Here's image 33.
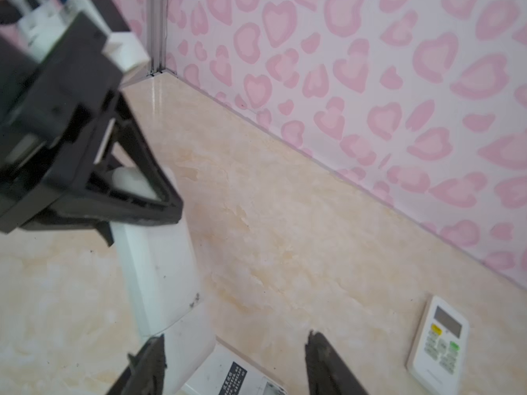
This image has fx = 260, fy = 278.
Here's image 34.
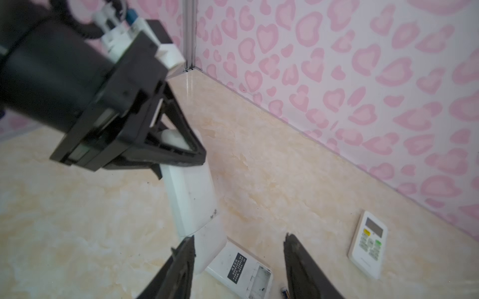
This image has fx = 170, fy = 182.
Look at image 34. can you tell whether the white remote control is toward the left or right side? right
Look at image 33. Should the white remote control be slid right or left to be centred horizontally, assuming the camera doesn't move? left
